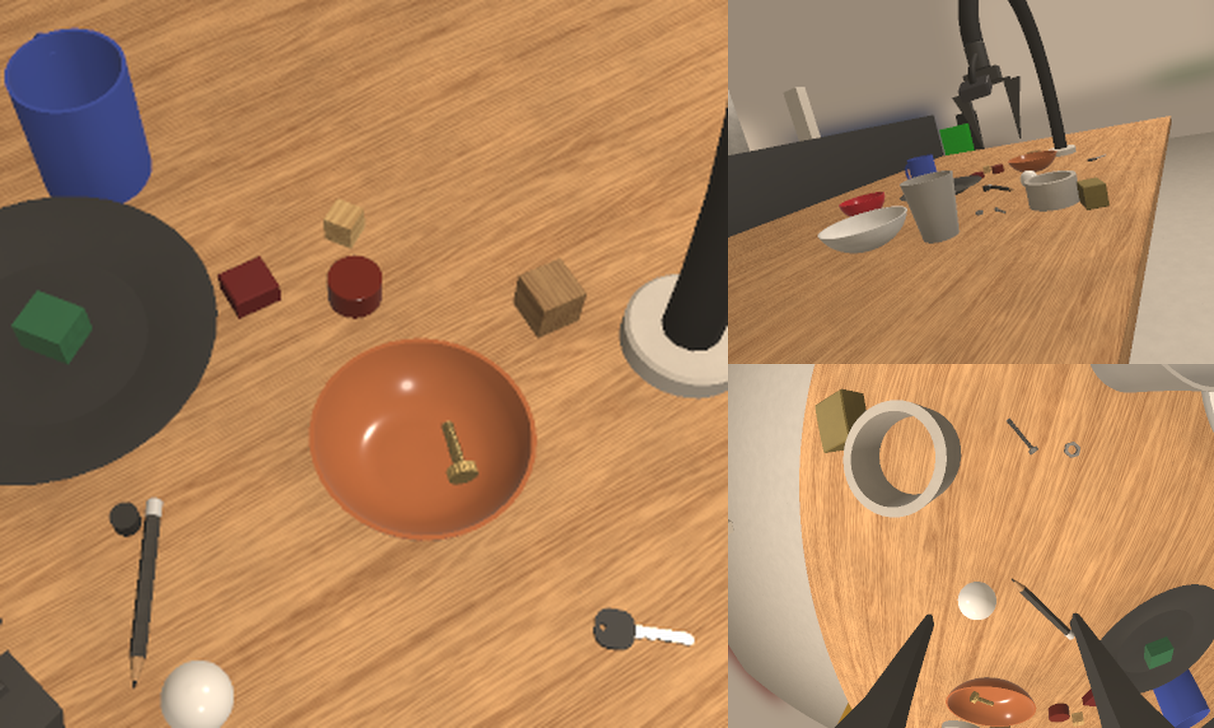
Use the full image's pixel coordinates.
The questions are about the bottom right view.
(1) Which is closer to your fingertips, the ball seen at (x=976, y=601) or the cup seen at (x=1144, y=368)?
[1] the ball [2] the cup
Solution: 1
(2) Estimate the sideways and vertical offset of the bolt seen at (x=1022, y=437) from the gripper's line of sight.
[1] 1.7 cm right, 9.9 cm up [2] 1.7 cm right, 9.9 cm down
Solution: 1
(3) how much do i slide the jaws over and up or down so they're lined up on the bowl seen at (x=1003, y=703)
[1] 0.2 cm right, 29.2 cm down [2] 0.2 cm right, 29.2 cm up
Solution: 1
